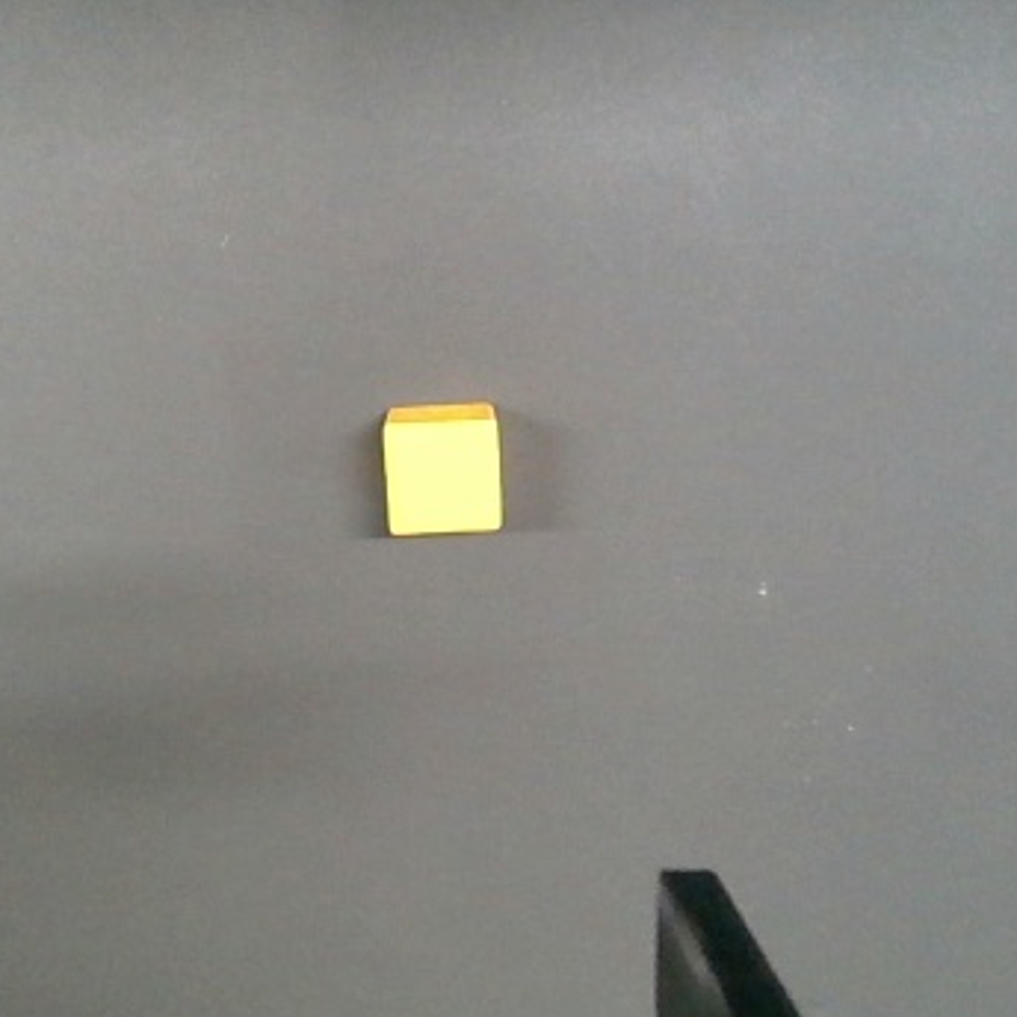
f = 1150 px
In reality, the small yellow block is 4.9 cm wide.
